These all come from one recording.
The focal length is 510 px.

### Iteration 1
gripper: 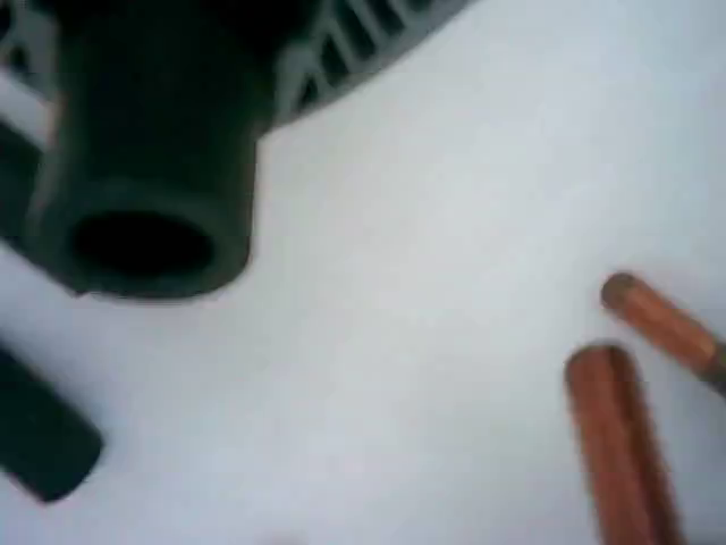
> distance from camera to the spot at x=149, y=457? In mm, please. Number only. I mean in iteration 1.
220

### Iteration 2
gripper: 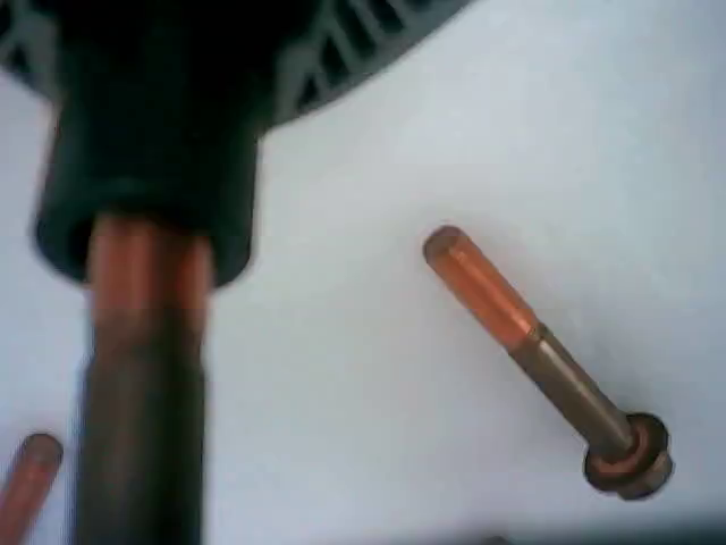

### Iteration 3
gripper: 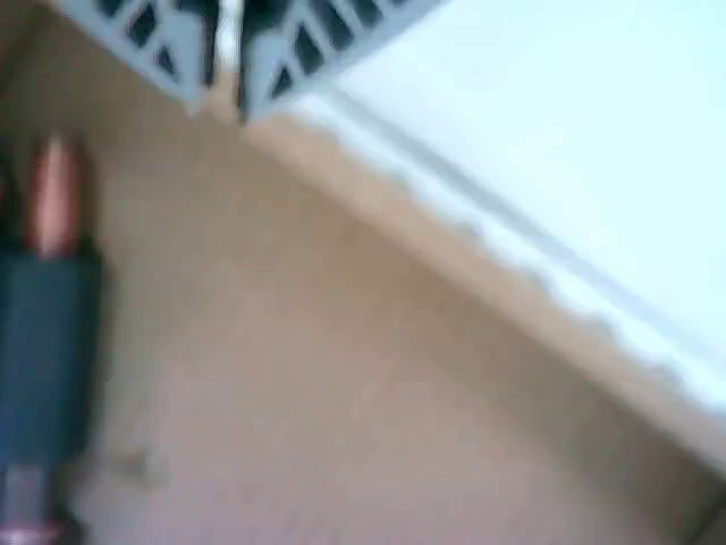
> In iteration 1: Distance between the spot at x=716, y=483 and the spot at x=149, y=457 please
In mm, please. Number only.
230
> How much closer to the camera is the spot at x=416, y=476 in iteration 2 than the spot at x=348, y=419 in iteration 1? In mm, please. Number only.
32
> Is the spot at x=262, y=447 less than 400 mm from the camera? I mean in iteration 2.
yes
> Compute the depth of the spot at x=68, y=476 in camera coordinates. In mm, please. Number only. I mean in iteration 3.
200
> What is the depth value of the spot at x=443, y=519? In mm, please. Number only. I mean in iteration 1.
201
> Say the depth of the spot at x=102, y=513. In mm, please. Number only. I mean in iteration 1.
208
